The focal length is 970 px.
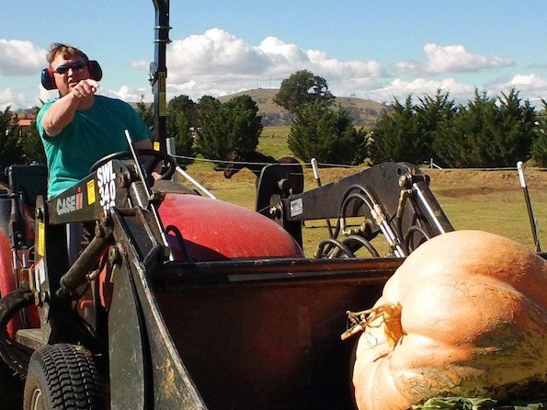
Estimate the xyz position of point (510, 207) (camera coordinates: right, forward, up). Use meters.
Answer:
(6.00, 24.52, -0.06)

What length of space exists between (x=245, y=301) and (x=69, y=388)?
660mm

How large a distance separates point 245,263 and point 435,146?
1577 inches

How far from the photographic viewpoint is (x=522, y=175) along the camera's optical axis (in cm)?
532

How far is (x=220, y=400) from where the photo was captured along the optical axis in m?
3.40

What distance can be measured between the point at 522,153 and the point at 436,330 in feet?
129

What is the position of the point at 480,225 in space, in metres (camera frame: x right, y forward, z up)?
(3.93, 18.43, -0.39)

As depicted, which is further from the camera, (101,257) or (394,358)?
(101,257)

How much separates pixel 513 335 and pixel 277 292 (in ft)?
3.04

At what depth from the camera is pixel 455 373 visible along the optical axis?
2797 mm

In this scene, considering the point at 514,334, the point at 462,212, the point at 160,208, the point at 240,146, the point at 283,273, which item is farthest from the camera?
the point at 240,146

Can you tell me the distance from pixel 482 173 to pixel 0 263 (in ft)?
97.1

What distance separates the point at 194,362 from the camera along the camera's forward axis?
3.36m

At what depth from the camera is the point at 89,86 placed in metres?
4.17

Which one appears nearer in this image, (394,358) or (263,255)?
(394,358)

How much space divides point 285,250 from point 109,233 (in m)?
0.96

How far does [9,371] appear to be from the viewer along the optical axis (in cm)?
463

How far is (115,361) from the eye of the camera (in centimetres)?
306

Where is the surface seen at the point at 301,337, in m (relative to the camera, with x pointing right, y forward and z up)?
(0.10, 3.52, -0.48)

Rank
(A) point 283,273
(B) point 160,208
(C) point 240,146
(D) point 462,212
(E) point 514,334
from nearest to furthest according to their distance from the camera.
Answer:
(E) point 514,334
(A) point 283,273
(B) point 160,208
(D) point 462,212
(C) point 240,146

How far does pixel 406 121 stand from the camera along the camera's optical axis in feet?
140

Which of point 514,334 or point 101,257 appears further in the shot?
point 101,257

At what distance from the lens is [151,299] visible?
2860 mm
